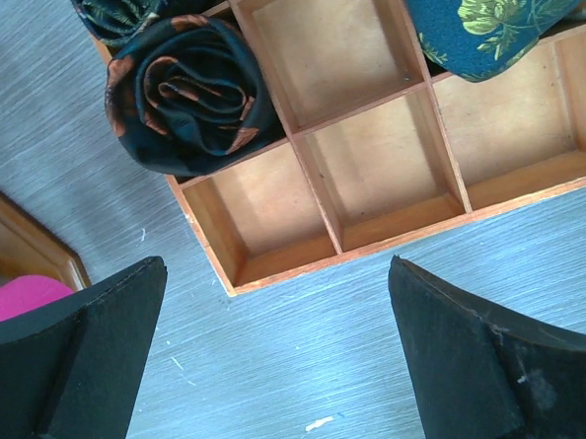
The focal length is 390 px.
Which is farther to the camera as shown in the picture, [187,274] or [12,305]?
[187,274]

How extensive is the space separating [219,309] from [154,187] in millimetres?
121

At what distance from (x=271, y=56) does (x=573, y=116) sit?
199mm

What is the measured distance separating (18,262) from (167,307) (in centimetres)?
13.9

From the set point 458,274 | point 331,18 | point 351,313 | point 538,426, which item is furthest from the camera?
point 351,313

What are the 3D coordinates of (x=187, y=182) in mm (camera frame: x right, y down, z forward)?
(-70, -24, 257)

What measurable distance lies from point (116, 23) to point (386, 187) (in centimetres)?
20.3

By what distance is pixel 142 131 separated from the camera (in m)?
0.225

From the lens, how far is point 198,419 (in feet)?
1.308

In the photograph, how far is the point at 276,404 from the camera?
0.376 meters

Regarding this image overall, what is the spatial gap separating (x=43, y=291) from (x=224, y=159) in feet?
0.417

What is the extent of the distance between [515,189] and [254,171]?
6.92 inches

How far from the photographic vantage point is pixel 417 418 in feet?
1.181

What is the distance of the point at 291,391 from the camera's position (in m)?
0.368

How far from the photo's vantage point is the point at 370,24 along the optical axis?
0.250m

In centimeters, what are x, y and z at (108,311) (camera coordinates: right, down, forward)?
(-4.9, 2.4, 10.0)

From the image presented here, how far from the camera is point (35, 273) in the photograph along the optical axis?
34.0 cm

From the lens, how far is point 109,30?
21.7 centimetres

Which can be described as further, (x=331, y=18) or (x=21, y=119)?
(x=21, y=119)

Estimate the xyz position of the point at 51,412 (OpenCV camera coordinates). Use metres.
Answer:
(-0.049, 0.039, 0.076)

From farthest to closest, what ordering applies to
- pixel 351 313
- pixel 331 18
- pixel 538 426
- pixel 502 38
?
pixel 351 313
pixel 331 18
pixel 502 38
pixel 538 426

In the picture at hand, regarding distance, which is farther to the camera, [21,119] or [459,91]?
[21,119]

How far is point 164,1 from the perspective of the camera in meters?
0.195
